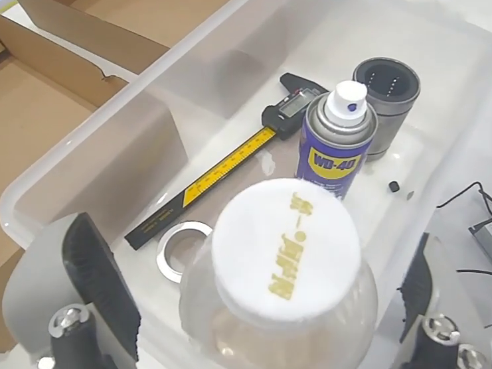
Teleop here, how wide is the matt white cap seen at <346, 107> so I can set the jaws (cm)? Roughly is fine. Approx. 2 centimetres
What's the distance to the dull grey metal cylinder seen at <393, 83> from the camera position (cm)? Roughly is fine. Approx. 24 centimetres
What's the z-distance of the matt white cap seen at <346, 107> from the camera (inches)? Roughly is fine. Approx. 7 inches
